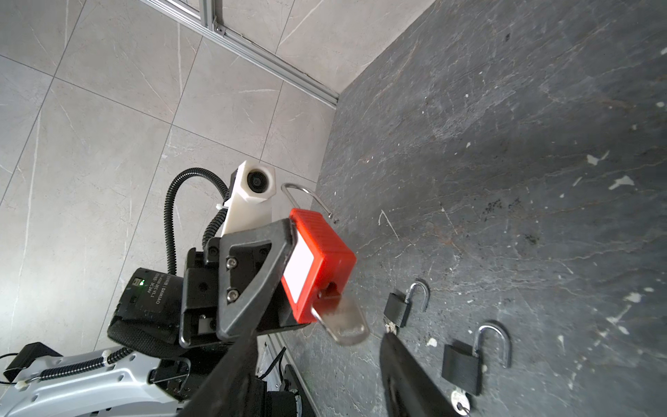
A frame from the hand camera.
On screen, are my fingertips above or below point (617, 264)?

below

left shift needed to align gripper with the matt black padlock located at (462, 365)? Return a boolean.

false

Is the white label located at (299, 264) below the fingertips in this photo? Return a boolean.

false

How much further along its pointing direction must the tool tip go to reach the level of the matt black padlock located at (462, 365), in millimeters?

65

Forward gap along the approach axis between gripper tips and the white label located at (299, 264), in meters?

0.032

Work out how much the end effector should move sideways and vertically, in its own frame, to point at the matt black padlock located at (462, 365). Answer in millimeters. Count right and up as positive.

131, -126

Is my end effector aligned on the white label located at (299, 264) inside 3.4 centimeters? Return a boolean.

true

